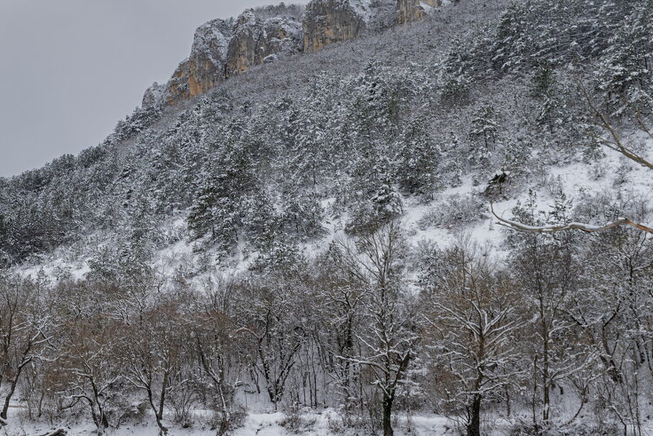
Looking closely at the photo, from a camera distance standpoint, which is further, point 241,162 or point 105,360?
point 241,162

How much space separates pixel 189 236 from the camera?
66.6 m

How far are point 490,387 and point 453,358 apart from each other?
11.6 ft

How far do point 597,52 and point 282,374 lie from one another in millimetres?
60515

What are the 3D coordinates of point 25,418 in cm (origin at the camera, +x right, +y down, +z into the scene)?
(-2143, 1427, 3768)

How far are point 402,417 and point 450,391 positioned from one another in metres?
4.32

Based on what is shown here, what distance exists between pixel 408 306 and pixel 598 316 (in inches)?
420

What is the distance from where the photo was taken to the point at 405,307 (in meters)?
37.1

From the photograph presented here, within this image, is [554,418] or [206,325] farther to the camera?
[206,325]

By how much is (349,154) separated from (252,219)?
53.5 feet

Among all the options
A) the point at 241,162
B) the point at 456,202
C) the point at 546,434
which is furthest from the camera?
the point at 241,162

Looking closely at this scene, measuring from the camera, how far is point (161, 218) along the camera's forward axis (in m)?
74.5

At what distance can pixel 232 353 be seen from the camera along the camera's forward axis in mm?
41825

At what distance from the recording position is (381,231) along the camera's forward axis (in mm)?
51015

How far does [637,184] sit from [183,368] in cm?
4102

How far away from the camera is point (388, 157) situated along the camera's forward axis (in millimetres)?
62845

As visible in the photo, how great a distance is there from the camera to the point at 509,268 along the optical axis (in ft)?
134

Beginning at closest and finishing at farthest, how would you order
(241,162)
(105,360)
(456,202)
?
(105,360), (456,202), (241,162)

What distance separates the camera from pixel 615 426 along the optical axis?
27.5 m

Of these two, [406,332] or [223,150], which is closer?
[406,332]

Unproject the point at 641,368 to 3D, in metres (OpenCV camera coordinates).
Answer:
(17.80, 8.59, 34.01)

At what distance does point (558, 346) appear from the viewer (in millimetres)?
32053

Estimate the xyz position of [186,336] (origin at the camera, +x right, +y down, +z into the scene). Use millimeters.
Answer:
(-10087, 8516, 39054)
